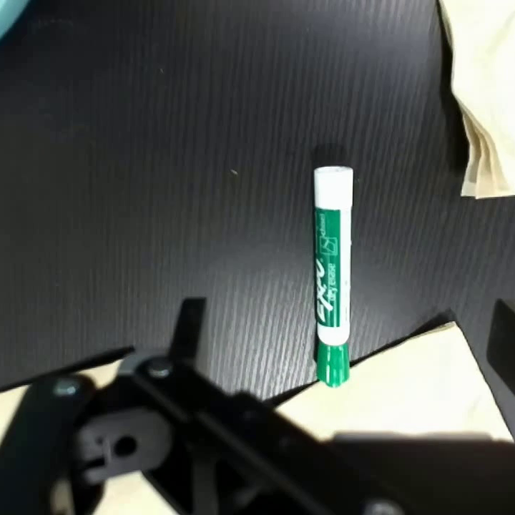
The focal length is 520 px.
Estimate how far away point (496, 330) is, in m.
0.156
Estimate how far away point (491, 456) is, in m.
0.091
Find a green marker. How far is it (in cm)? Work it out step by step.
Location: (332, 176)
Endpoints: (315, 276), (350, 276)
Span in pixels = 350 - 315 = 35 px
Physical span ≈ 1.8 cm
Distance from the camera = focal length * physical span / span in pixels = 520 * 1.8 / 35 = 26.7 cm
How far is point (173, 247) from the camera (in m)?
0.273
